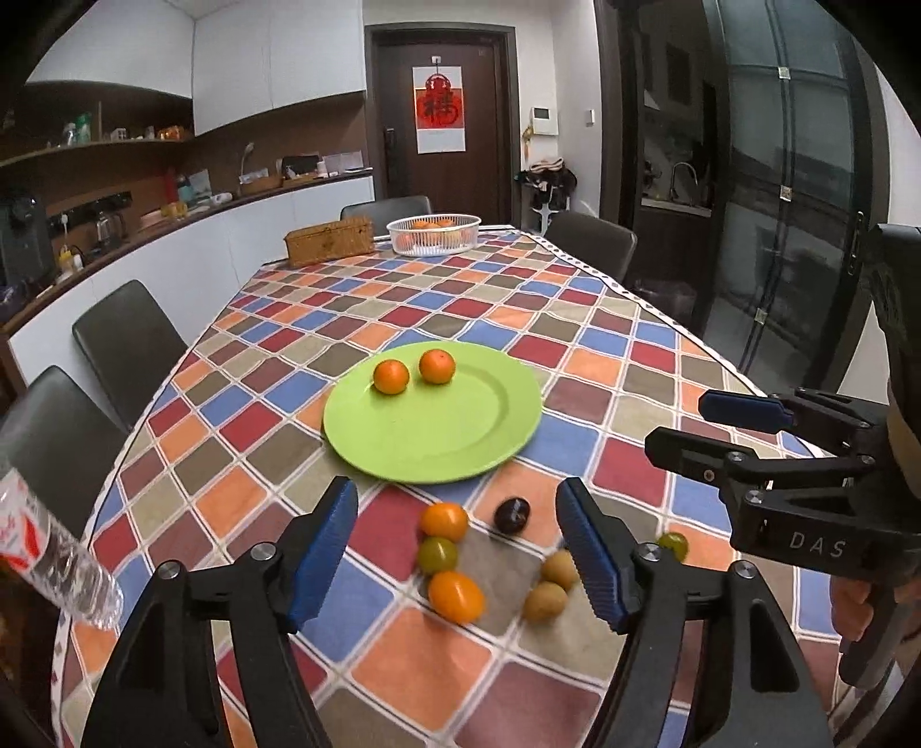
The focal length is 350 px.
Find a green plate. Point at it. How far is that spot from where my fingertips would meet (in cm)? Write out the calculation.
Where the fingertips would meet: pixel (456, 483), depth ≈ 13.1 cm
Green plate: pixel (455, 430), depth ≈ 33.9 cm
Forward = object depth - fingertip depth = 33.9 - 13.1 = 20.8 cm
Right of the fingertips ≈ -0.1 cm
Down from the fingertips ≈ 0.2 cm
Straight-line distance = √(forward² + right² + down²) = √(20.8² + (-0.1)² + 0.2²) = 20.8 cm
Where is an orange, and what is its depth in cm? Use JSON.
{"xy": [455, 595], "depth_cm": 18.8}
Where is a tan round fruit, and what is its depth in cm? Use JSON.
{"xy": [545, 600], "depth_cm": 18.3}
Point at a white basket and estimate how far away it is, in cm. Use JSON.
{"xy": [414, 243], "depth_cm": 85.4}
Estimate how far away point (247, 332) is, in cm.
57.4
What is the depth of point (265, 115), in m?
1.290
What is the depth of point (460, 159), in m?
2.069
